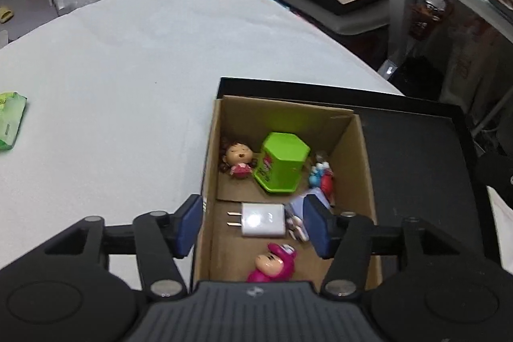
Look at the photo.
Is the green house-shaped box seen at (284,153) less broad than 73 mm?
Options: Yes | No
Yes
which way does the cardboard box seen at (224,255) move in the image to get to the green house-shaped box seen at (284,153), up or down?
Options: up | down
up
